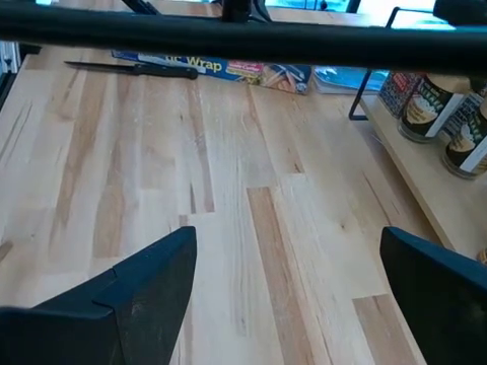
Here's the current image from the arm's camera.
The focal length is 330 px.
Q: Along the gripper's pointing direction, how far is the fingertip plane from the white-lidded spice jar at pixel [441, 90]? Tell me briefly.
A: About 32.9cm.
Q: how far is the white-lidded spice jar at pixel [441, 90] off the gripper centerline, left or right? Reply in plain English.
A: Roughly 21.7cm to the right for the white-lidded spice jar at pixel [441, 90].
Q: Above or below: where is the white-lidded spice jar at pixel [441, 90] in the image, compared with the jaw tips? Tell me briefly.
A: The white-lidded spice jar at pixel [441, 90] appears above the jaw tips in the image.
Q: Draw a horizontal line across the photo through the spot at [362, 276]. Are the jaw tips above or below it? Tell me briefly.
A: In the photo, the jaw tips are above the spot at [362, 276].
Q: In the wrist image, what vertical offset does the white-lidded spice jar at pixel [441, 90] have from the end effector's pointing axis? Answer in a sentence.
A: Shift 2.3cm up to line up.
